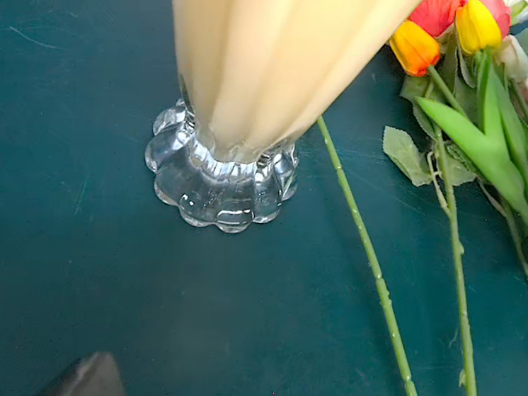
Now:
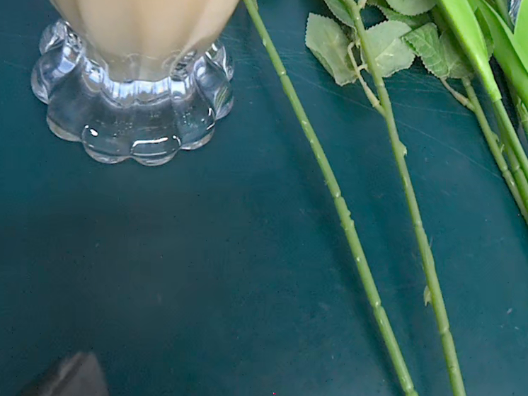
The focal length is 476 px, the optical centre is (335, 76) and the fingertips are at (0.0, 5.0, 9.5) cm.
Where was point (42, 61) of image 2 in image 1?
[156, 140]
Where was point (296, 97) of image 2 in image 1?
[349, 189]
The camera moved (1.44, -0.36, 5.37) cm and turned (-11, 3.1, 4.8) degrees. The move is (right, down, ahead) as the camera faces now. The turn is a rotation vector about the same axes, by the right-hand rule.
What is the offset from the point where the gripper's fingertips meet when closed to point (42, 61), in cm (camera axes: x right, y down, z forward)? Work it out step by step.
In image 1: (156, 140)
Lens distortion: small
With the camera's turn undone = (156, 140) rotated by (11, -3.1, -4.8) degrees = (130, 65)
Shift in x = 130 - 42 = 88 px
Pixels from centre = 130 - 335 = -205 px
Depth = (focal length · move right - pixels from centre · move ahead) / shift = (476 · 1.44 - (-205) · 5.37) / 88 = (685.44 - (-1100.85)) / 88 = 1786.29 / 88 = 20.3 cm
Right of the camera = (x - centre x) · depth / focal length = (42 - 335) · 20.3 / 476 = -12.5 cm
Down from the camera = (y - centre y) · depth / focal length = (61 - 76) · 20.3 / 476 = -0.6 cm
Offset = (right, down, depth) - fingertips = (-12.5, -0.6, 20.3) - (0.0, 5.0, 9.5) = (-12.5, -5.6, 10.8) cm
Between the fingers? no
